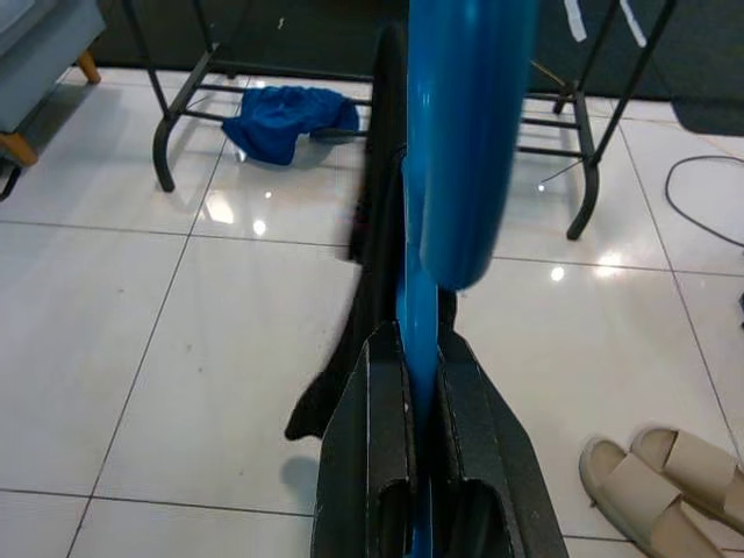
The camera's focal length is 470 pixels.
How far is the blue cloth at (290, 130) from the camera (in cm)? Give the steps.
Physical span ≈ 16.7 cm
Opposite edges: (290, 87), (290, 161)
Span in the image = 161 - 87 = 74 px
Depth = focal length * physical span / span in the image = 470 * 16.7 / 74 = 106.1 cm
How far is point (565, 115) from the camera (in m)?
1.310
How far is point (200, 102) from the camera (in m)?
1.314
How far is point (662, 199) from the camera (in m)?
1.183
